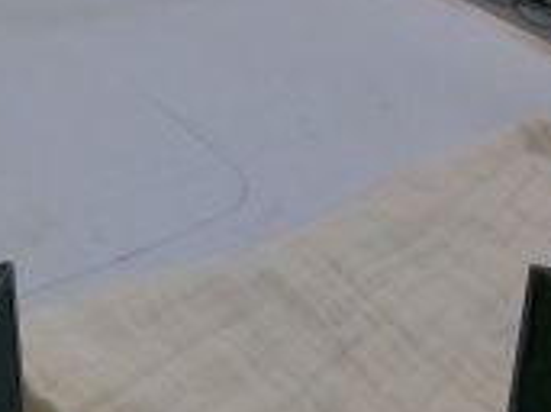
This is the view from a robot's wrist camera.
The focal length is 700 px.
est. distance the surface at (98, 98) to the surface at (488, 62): 281 mm.
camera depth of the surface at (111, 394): 155 mm.
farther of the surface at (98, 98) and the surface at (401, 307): The surface at (98, 98).
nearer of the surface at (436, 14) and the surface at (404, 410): The surface at (404, 410).
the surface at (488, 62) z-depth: 477 mm.
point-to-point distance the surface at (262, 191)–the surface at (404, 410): 106 mm.
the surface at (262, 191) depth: 275 mm.
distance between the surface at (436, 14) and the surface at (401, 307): 345 mm.
